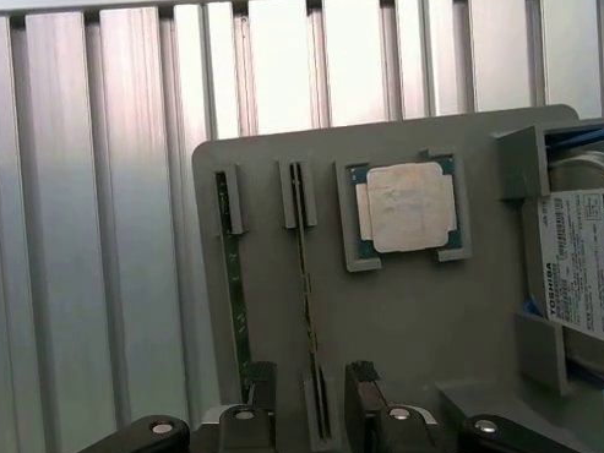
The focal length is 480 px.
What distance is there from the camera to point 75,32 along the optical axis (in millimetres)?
252

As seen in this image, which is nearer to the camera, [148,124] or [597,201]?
[597,201]

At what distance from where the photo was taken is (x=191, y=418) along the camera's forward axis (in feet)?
0.850

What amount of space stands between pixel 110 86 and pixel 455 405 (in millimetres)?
241

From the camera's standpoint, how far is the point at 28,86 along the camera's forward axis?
0.253 metres

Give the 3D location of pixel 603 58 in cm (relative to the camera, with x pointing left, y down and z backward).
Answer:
(-16.6, -9.3, -26.9)

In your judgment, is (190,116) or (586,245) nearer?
(586,245)

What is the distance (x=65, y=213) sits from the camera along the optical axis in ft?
0.832

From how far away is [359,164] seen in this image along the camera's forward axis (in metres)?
0.243

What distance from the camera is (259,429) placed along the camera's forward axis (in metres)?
0.099

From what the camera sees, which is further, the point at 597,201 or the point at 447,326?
the point at 447,326

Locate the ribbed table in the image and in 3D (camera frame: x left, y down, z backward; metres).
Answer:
[44, 235], at (0.138, 0.005, -0.253)

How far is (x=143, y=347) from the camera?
25.7 centimetres

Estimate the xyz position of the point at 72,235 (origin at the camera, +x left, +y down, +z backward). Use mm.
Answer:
(123, 5, -254)

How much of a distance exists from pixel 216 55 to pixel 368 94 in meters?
0.084

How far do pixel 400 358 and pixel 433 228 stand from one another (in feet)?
0.232

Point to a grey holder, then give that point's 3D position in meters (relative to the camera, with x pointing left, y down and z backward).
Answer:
(411, 333), at (-0.057, 0.056, -0.254)

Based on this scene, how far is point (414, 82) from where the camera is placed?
26.2 centimetres

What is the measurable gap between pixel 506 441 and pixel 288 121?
0.196 meters
